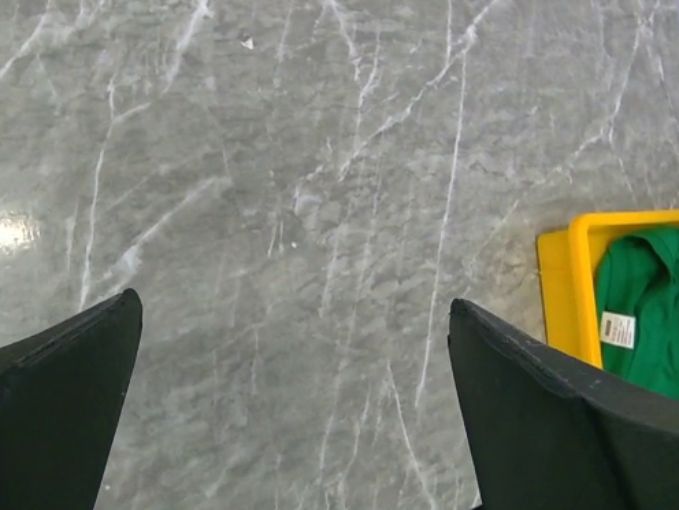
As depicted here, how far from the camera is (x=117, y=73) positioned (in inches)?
14.10

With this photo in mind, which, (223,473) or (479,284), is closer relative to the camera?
(223,473)

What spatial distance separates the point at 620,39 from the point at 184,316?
59.4cm

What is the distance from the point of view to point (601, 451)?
0.073m

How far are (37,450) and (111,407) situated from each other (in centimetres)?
3.4

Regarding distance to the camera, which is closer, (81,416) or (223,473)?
(81,416)

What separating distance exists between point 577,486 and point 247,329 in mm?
330

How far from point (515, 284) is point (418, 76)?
218 mm

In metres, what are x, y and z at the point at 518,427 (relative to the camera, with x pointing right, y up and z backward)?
(0.033, -0.032, -0.101)

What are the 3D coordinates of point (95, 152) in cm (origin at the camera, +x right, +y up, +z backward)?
(-16.3, 6.8, -34.8)

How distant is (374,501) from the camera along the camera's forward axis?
0.435 m

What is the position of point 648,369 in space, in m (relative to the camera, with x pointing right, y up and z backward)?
(0.307, -0.114, -0.547)

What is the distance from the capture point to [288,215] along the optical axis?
1.358 ft

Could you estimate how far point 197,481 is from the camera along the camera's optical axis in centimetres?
36.8

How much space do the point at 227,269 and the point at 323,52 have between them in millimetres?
197

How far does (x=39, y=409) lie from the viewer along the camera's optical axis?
0.094 meters

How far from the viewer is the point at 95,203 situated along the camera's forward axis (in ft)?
1.137

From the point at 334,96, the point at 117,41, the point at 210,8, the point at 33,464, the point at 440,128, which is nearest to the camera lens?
the point at 33,464

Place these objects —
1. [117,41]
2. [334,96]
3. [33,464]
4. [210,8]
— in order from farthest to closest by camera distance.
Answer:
[334,96] > [210,8] > [117,41] > [33,464]

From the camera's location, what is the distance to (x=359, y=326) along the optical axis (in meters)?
0.438

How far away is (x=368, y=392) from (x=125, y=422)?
0.188 metres

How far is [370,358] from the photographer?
44.2cm

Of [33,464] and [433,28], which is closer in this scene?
[33,464]
